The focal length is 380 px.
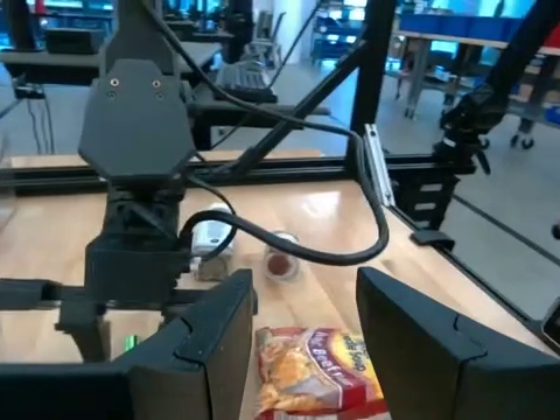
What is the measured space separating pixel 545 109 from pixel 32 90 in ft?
14.17

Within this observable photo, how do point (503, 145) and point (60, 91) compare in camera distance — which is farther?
point (503, 145)

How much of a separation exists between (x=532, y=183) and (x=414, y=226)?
10.715 feet

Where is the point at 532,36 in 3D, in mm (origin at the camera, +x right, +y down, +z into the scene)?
(391, -268, 596)

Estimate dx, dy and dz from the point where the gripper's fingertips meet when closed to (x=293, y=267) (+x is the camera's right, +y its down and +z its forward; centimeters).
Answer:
(0.9, 4.5, 31.6)

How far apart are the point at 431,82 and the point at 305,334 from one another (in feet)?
17.49

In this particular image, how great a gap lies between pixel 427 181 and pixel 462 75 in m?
4.46

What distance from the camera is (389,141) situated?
11.722 ft

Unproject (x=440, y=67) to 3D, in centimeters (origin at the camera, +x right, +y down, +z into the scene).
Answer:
(199.3, -177.7, 476.2)

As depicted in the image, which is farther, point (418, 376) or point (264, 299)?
point (264, 299)

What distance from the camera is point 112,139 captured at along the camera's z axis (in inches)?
8.56

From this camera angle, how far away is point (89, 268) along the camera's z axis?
8.91 inches

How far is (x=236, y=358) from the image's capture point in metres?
0.08

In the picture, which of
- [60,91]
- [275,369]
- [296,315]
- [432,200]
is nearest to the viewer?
[275,369]

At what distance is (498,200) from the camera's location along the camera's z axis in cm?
285.5

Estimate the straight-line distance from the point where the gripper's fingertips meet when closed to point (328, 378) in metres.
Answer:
0.16

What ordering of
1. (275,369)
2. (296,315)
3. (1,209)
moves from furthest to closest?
(1,209) > (296,315) > (275,369)

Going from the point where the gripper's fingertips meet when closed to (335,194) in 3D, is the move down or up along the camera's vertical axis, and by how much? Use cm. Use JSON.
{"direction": "up", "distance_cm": 4.7}

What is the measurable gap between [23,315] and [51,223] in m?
0.18

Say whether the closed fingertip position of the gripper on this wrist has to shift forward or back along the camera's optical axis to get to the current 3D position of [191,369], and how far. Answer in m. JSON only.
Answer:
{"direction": "back", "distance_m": 0.055}

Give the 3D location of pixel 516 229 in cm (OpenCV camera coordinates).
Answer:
(151.0, 12.4, 245.1)

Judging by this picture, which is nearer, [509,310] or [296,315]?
[296,315]

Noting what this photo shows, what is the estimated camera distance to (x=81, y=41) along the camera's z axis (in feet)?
2.92

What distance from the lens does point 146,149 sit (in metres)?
0.22

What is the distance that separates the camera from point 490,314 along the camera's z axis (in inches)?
16.05

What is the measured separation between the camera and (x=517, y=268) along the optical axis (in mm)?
2059

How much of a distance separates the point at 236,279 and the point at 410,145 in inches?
144.15
